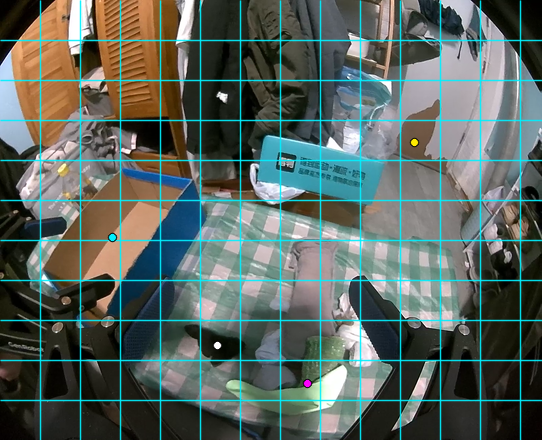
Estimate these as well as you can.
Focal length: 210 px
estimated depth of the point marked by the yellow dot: 124.1 cm
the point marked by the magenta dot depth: 21.0 cm
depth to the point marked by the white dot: 24.9 cm
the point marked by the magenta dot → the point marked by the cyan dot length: 49.7 cm
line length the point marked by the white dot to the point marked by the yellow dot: 177.8 cm
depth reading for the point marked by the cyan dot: 40.8 cm
